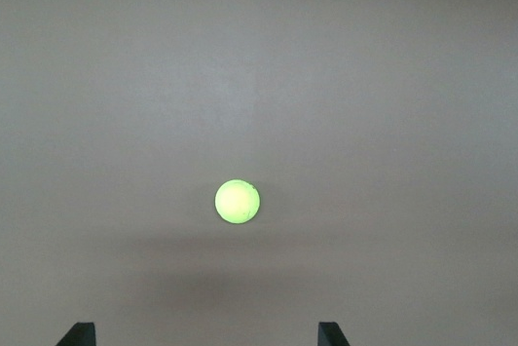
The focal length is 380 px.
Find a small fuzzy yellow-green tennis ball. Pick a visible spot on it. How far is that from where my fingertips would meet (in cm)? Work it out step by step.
Where the fingertips would meet: at (208, 328), depth ≈ 16.4 cm
Small fuzzy yellow-green tennis ball: at (236, 196), depth ≈ 54.8 cm
Ahead = object depth − fingertip depth = 54.8 − 16.4 = 38.4 cm
Right of the fingertips ≈ 1.6 cm
Down from the fingertips ≈ -4.7 cm
Total distance = √(ahead² + right² + down²) = √(38.4² + 1.6² + (-4.7)²) = 38.7 cm
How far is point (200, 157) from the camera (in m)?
0.587
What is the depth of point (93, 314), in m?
0.606
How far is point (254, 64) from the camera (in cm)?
57.3
